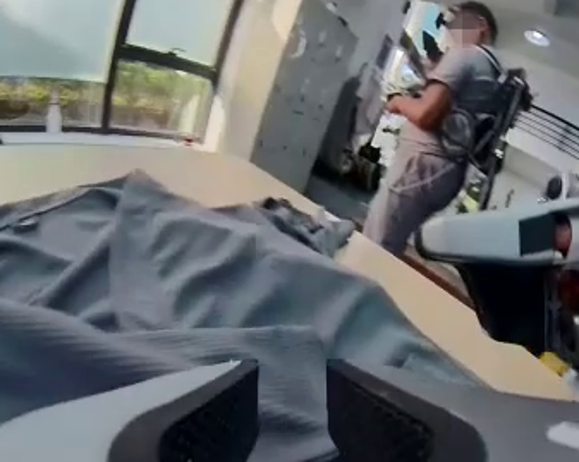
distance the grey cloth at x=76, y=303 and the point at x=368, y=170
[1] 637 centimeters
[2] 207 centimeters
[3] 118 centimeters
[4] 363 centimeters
[4]
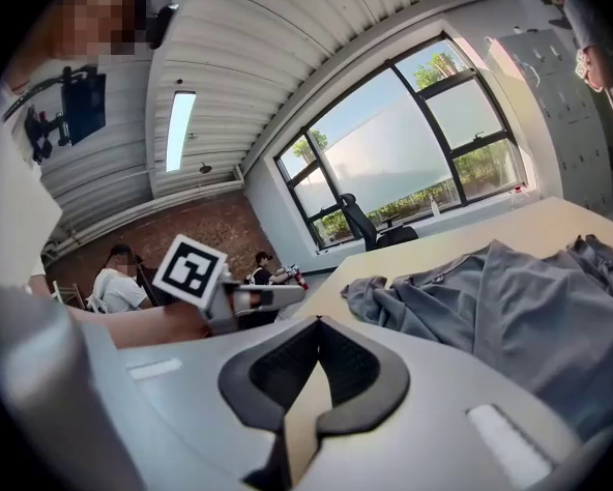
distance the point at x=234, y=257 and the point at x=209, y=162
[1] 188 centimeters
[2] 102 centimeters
[1]
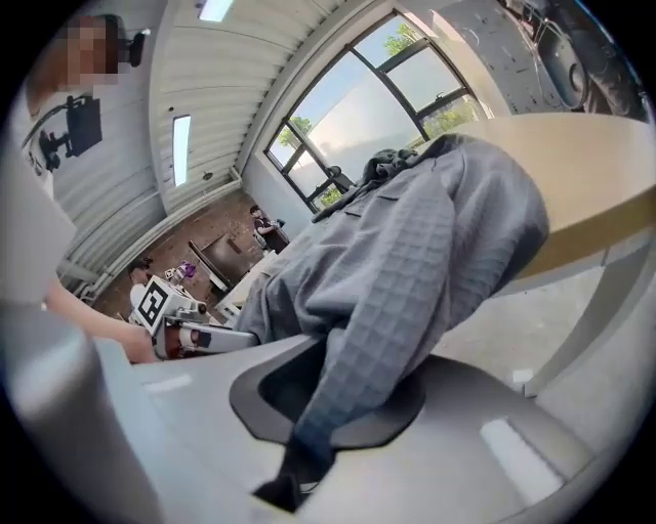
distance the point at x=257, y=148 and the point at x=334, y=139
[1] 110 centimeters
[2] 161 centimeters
[2]
